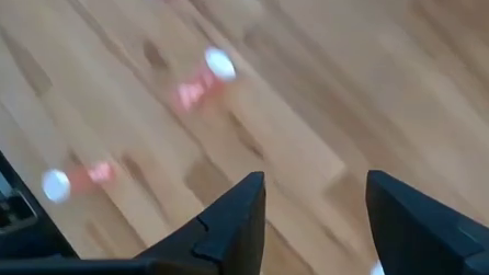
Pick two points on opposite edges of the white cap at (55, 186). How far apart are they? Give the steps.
True span: about 3.8 cm
Opposite edges: (55, 170), (55, 202)
Span in pixels = 202 - 170 = 32 px
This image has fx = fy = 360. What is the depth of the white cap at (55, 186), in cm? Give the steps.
Distance = focal length * true span / span in pixels = 360 * 3.8 / 32 = 42.8 cm
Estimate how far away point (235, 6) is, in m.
0.31
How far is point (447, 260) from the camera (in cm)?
6.4
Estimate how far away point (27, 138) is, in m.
0.42
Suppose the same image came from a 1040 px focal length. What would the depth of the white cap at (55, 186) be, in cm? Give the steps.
Distance = focal length * true span / span in pixels = 1040 * 3.8 / 32 = 123.5 cm
